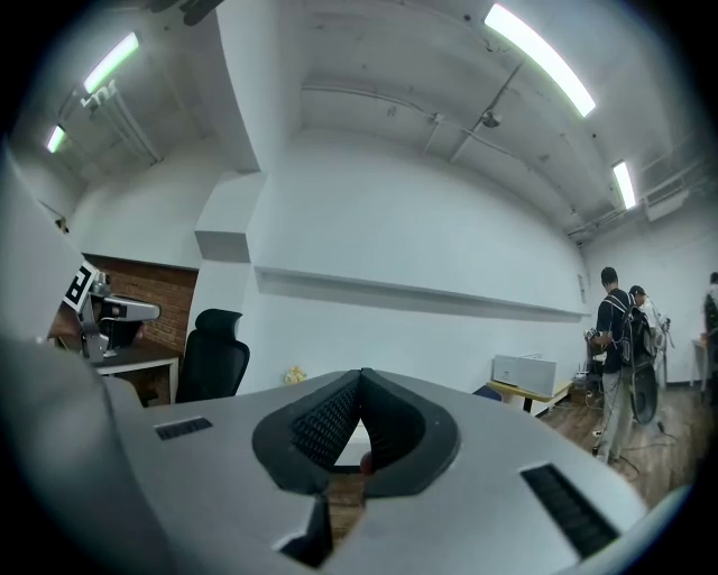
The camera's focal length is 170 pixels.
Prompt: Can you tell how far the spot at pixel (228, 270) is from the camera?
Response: Estimated at 85.7cm.

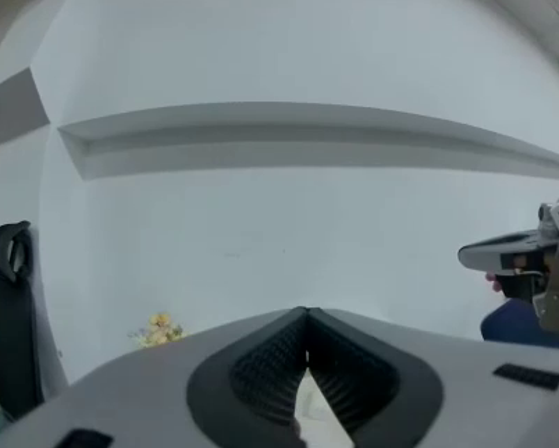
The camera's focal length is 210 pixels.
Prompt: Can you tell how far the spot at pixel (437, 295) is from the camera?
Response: Estimated at 75.9cm.

